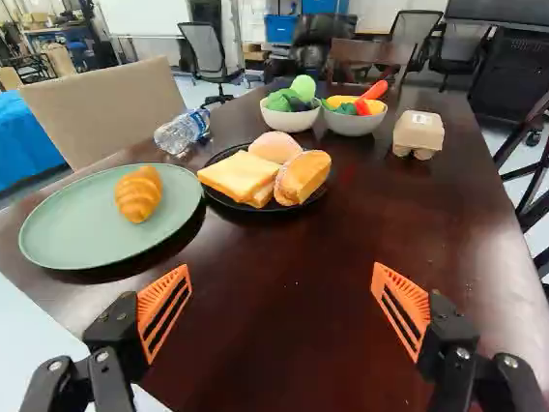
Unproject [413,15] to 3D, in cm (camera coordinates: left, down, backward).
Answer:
(-138.0, -189.2, -230.8)

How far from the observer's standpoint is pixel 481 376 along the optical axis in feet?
0.305

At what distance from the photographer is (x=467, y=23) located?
2265mm

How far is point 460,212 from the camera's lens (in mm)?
361

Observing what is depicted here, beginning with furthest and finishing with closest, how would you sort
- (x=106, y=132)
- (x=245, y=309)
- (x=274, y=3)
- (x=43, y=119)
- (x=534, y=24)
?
(x=274, y=3) > (x=534, y=24) > (x=106, y=132) > (x=43, y=119) > (x=245, y=309)

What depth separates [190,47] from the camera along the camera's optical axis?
96.15 inches

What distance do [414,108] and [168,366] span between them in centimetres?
91.6

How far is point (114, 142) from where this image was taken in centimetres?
83.1

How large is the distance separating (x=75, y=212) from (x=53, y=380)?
371 millimetres

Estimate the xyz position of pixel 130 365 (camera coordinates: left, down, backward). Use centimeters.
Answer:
(7.0, 7.7, -10.9)

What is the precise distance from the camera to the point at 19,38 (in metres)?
4.646

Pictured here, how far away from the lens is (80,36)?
4.493 m

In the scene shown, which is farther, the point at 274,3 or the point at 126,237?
the point at 274,3

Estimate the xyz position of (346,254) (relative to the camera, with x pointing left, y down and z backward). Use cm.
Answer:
(-9.6, 6.5, -30.4)

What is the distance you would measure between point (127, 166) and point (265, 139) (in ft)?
0.917

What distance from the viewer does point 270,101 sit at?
59.8 cm

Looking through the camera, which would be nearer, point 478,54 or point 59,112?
point 59,112

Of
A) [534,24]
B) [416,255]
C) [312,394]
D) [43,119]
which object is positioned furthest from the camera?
[534,24]

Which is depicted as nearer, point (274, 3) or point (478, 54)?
point (478, 54)

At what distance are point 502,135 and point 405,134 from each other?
2.733 meters

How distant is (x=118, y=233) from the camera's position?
1.114 ft

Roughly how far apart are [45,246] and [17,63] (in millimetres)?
6613

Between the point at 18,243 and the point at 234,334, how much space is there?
0.323 m
